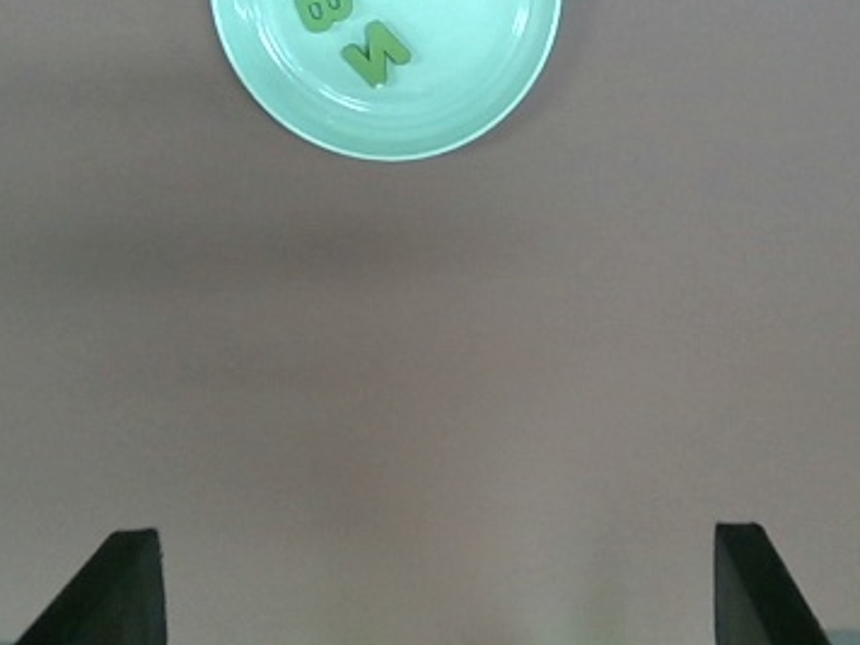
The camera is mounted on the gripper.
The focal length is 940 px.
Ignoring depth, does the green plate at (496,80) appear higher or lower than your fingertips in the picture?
Higher.
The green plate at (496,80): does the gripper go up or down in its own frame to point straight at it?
Up.
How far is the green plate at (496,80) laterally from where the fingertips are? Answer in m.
Right by 0.012 m.
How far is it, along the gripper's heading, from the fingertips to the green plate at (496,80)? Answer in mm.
Around 406 mm.
